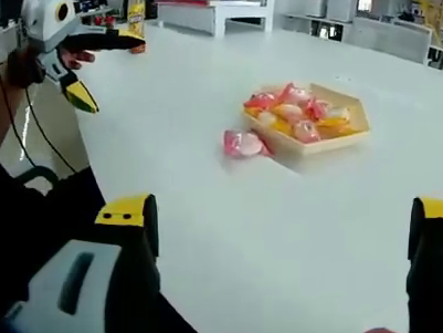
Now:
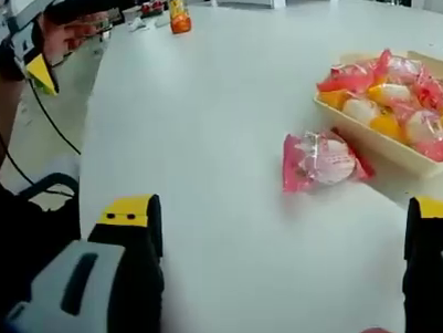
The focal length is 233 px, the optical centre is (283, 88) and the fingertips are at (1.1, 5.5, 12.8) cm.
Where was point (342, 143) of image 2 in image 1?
[255, 135]
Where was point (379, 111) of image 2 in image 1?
[278, 119]
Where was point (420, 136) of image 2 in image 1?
[300, 133]
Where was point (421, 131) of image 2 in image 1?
[301, 130]
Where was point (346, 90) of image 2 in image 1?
[259, 107]
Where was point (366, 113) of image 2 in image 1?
[270, 120]
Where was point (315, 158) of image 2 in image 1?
[240, 140]
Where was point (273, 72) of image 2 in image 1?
[214, 93]
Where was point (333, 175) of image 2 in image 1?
[250, 150]
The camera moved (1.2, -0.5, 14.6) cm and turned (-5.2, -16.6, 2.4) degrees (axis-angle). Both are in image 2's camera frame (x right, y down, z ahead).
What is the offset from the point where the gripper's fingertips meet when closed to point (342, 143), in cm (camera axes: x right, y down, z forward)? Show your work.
Match in image 1: (255, 135)
Lens distortion: small
Without the rotation = (255, 135) rotated by (5.2, 16.6, -2.4) degrees = (325, 113)
Disparity in y = 113 - 143 = -30 px
Pixels from centre = 113 - 88 = 25 px
Depth = (focal length * move down - pixels from centre * move ahead) / disparity = (233 * (-0.5) - 25 * 14.6) / (-30) = (-116.5 - 365) / (-30) = -481.5 / (-30) = 16.1 cm
Right of the camera ~ 4.2 cm
Down from the camera ~ 3.9 cm
Offset = (right, down, depth) - fingertips = (4.2, 3.9, 16.1) - (1.1, 5.5, 12.8) = (3.1, -1.6, 3.3) cm
If I closed now, would that point be between the fingertips? no
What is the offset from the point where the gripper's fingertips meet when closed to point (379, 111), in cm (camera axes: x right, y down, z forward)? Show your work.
Match in image 1: (278, 119)
Lens distortion: too large to triangulate
Depth ~ 17.0 cm
Right of the camera ~ 7.5 cm
Down from the camera ~ 1.8 cm
Offset = (right, down, depth) - fingertips = (7.5, 1.8, 17.0) - (1.1, 5.5, 12.8) = (6.4, -3.7, 4.2) cm
If I closed now, would that point be between the fingertips? no
